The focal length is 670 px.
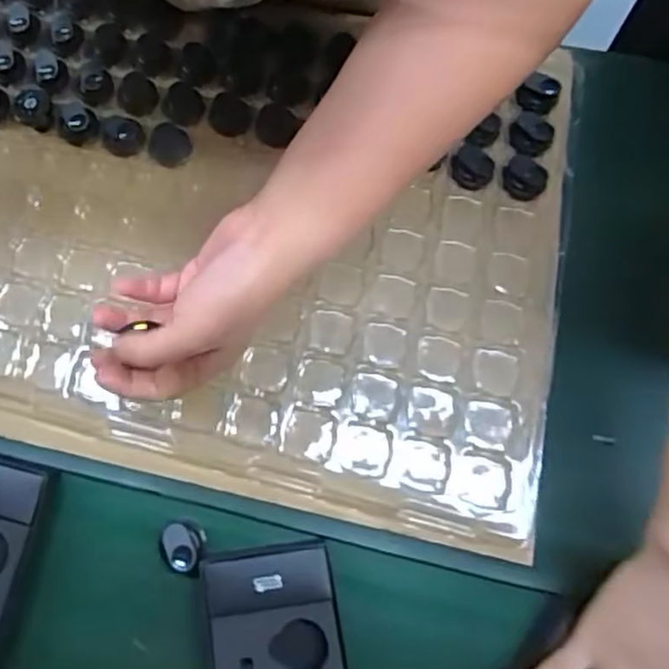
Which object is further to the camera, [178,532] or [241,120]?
[241,120]

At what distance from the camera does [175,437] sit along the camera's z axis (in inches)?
17.59

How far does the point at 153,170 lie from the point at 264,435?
0.217m

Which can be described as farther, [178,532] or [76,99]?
[76,99]

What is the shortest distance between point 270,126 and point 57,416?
26.6 cm

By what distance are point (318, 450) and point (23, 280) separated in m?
0.241

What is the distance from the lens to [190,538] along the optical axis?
0.440m

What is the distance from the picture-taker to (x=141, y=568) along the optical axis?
1.509 ft

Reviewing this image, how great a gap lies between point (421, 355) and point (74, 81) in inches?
13.55

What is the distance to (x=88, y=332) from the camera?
45.6 cm

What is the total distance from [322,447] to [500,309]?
0.161 m

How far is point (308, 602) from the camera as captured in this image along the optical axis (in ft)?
1.429

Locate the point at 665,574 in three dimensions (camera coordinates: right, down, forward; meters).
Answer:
(0.170, 0.124, 0.410)

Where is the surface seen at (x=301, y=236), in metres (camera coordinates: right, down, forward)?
(-0.019, -0.050, 0.332)

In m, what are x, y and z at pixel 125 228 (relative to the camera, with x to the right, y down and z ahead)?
(-0.157, -0.080, 0.475)

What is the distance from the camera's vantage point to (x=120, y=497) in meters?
0.462

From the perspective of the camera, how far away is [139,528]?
46.3cm

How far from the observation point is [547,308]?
0.510 metres

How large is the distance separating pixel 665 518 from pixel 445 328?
0.164m

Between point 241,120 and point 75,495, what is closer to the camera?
point 75,495

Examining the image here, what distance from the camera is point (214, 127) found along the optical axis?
1.653 feet
